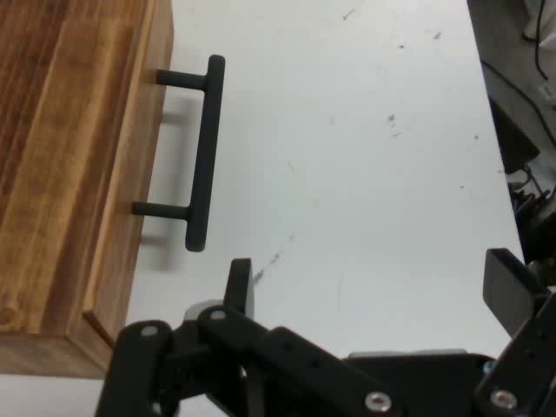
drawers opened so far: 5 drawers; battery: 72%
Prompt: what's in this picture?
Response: a robot gripper is open above a white table with a brown wooden box that has a black handle on its side.

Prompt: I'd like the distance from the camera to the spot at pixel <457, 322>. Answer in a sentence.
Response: The spot at pixel <457, 322> appears at a camera distance of 43.3 cm.

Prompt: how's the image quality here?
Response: bright and a little soft

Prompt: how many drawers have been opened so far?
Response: 5 drawers have been opened so far.

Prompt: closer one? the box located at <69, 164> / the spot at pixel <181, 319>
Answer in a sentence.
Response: Of the spot at pixel <181, 319> and the box located at <69, 164>, the one nearer the lens is the box located at <69, 164>.

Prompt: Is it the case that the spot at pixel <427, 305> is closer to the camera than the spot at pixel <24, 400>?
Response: No

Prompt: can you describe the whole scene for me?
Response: a wooden box or drawer unit with a black bar handle sits on the left of a scuffed white tabletop. black gripper fingers reach in from the bottom of the view, and past the table's right edge there are some dark cables and other clutter.

